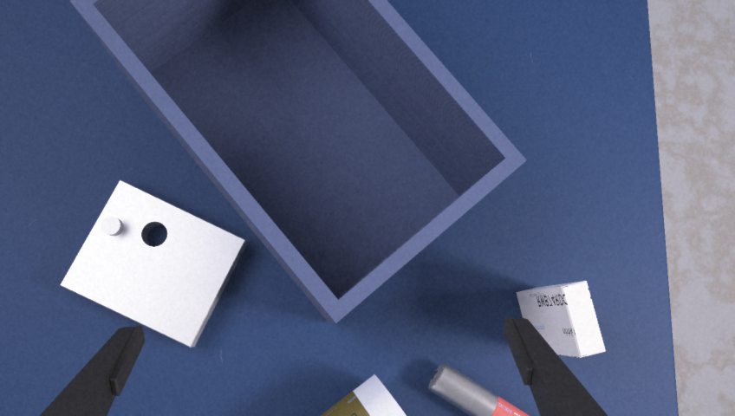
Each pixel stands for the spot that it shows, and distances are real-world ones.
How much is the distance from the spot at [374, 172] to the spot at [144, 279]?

0.149 m

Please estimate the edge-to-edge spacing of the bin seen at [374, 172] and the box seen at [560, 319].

0.061 m

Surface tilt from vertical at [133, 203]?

90°

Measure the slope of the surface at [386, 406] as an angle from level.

29°

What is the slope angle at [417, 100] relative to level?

90°

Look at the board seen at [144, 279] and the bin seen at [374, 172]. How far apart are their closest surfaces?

0.007 m

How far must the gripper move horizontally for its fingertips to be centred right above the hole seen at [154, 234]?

0.106 m

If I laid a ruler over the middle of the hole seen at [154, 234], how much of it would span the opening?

0.015 m

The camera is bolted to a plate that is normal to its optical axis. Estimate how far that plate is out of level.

11°

